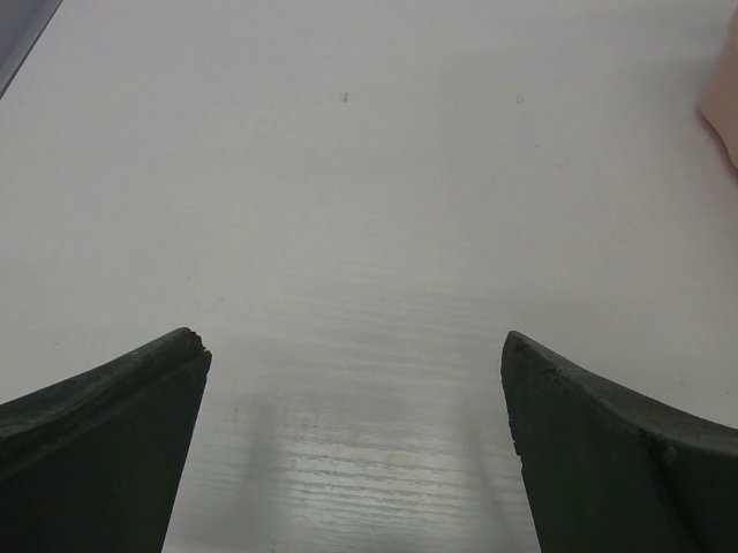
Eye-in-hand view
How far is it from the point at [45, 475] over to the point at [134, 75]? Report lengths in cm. Approximately 27.4 cm
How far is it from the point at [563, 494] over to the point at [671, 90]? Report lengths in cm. Approximately 25.3 cm
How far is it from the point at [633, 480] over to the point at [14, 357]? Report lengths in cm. Approximately 22.0 cm
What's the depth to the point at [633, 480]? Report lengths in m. Approximately 0.078 m
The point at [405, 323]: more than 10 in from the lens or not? Nope
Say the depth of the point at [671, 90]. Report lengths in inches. Approximately 10.6 in
